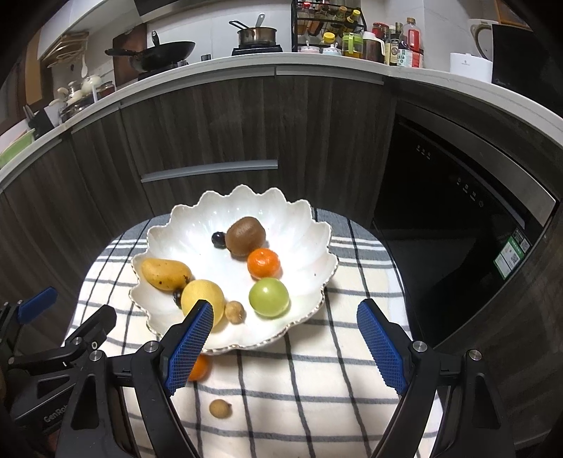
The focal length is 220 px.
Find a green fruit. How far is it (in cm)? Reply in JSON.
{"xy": [268, 296], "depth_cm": 24.4}
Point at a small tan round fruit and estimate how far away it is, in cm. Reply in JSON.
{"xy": [220, 407], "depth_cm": 17.4}
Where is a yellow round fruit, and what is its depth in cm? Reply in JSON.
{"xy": [196, 290], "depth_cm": 23.8}
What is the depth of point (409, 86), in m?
0.445
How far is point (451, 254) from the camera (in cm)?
40.2
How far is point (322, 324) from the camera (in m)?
0.267
